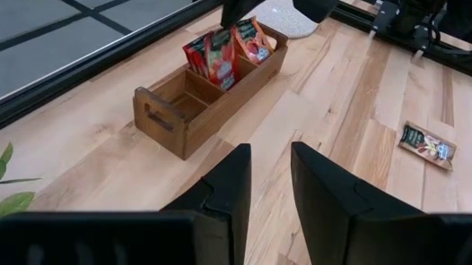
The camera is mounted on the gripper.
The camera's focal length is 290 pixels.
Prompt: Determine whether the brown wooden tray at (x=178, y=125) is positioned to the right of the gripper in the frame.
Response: No.

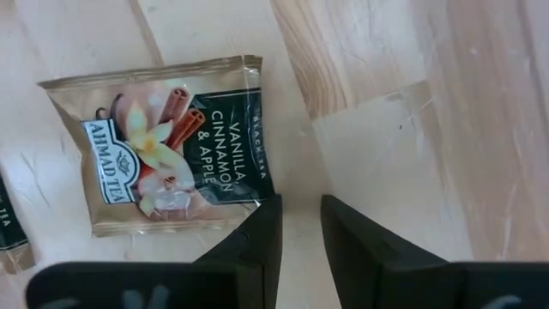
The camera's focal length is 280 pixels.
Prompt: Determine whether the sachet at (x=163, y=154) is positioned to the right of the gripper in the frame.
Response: No.

